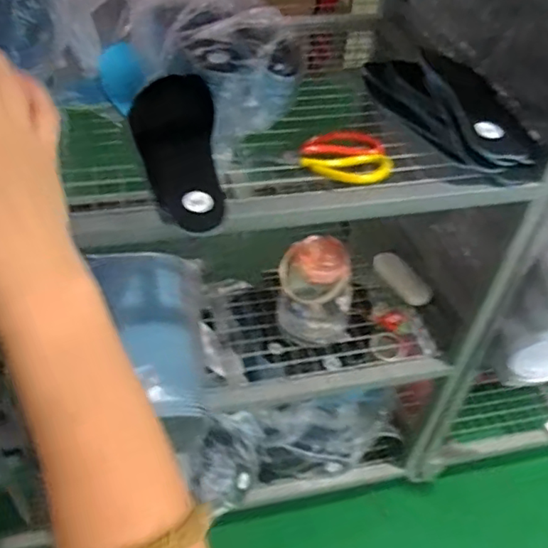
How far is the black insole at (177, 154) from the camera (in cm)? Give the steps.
Opposite edges: (169, 75), (188, 233)
Actual size ≈ 18.1 cm
Size in pixels = √((188 - 169)² + (233 - 75)²) = 159 px
Focal length ≈ 570 px
Distance from the camera = focal length × actual size / size in pixels = 570 × 18.1 / 159 = 64.9 cm
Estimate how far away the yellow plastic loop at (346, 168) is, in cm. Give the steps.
Opposite edges: (300, 166), (393, 162)
Actual size ≈ 10.9 cm
Size in pixels = √((393 - 300)² + (166 - 162)²) = 93 px
Distance from the camera = focal length × actual size / size in pixels = 570 × 10.9 / 93 = 66.8 cm
